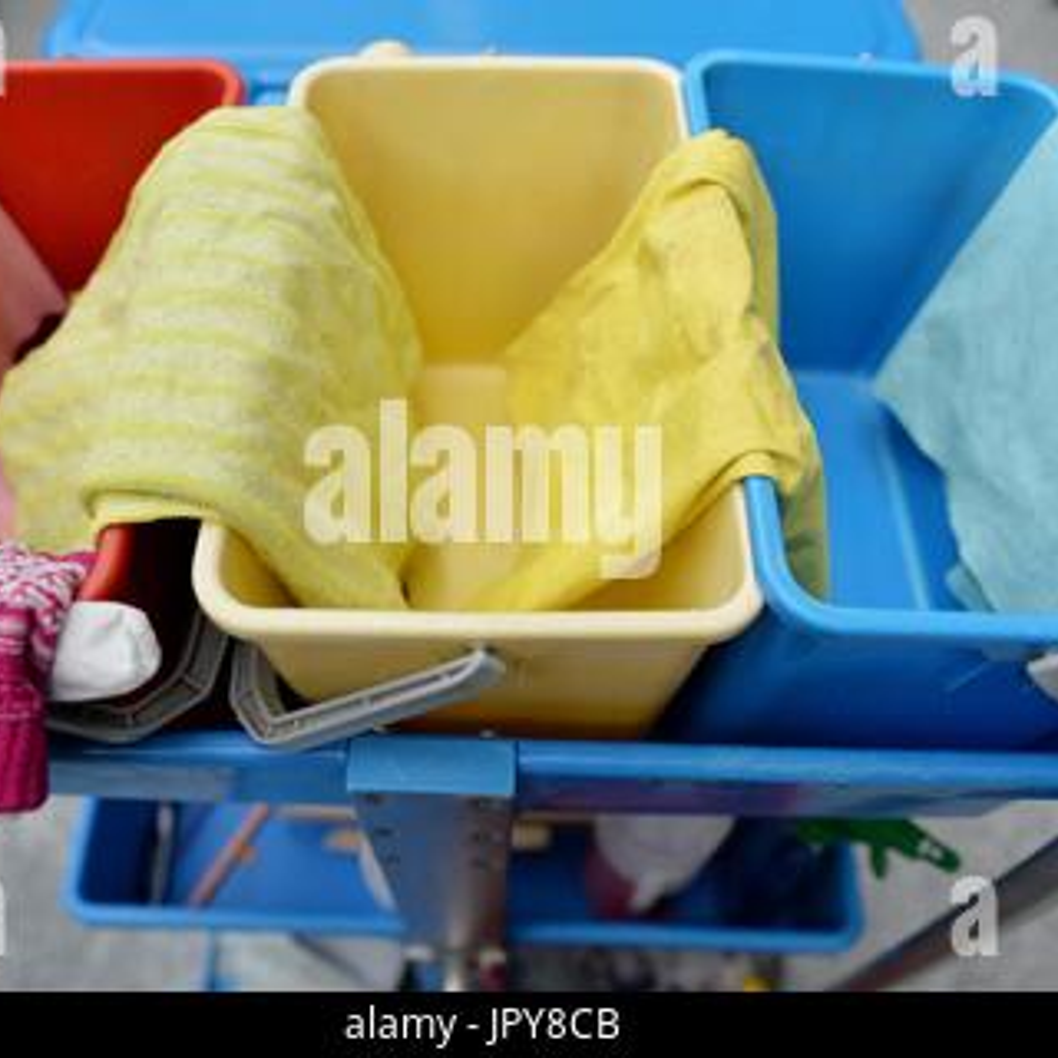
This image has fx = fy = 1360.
From the camera, how far is the blue metal frame seen at (610, 772) (cm)?
about 48.0 cm
depth of the yellow cleaning cloth seen at (219, 358)
Use cm.
about 46.1 cm
